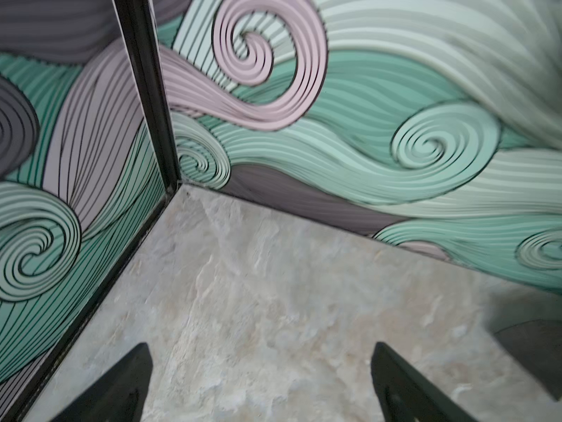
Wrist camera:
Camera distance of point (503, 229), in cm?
about 44.6 cm
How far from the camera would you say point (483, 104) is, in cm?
about 32.8 cm
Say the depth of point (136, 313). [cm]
about 32.2 cm
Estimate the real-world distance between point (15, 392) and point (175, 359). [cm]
about 20.8 cm
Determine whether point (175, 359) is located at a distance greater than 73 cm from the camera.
no
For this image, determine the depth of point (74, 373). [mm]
about 266 mm
